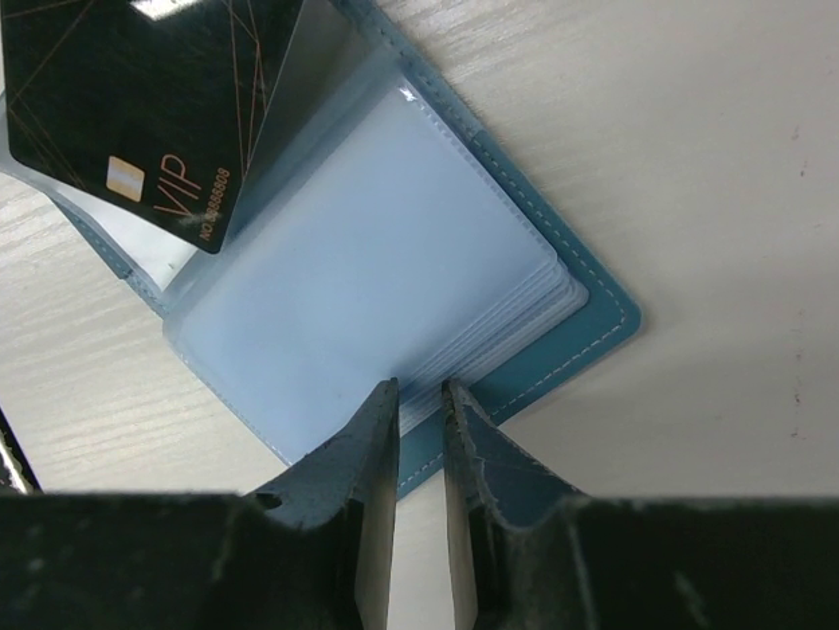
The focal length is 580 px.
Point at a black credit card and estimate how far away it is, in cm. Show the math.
Pixel: (141, 77)
Edge pixels: (8, 126), (259, 126)
Apparent span = 259 - 8 = 251 px
Actual span ≈ 5.4 cm
Distance from the camera = focal length × actual span / apparent span = 580 × 5.4 / 251 = 12.5 cm
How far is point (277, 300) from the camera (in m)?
0.152
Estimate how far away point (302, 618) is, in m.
0.050
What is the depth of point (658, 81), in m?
0.126
